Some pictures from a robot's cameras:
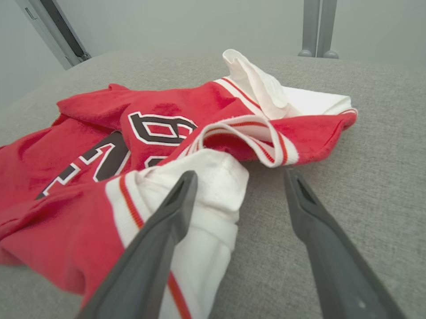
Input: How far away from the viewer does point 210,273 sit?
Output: 9.5 cm
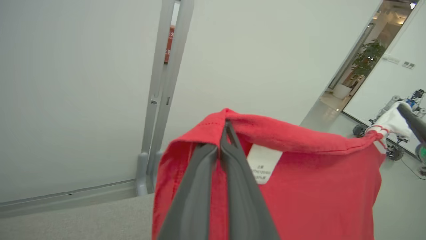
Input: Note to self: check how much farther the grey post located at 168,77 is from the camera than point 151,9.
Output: 11.6 cm
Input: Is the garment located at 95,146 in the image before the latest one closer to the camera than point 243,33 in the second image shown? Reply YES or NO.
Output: YES
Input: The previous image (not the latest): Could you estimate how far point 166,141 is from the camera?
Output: 16.0 cm
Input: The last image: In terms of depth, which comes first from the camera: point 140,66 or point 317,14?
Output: point 140,66
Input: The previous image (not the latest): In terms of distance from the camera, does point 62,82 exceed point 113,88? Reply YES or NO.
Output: YES
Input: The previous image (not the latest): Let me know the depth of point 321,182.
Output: 14.2 cm
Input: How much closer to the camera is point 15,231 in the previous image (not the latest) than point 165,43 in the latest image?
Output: 31.9 cm
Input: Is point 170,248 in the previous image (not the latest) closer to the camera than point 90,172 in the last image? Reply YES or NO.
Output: YES
